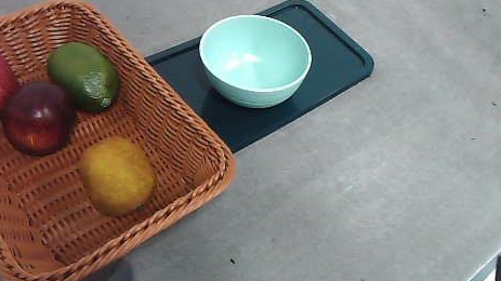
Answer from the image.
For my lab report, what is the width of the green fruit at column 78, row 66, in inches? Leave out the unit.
1.9
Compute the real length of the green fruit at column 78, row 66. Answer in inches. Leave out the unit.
2.9
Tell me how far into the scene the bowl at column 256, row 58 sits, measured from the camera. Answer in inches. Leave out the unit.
23.5
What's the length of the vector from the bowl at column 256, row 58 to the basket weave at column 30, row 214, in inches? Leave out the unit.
11.6
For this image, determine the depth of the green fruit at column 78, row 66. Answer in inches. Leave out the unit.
18.6
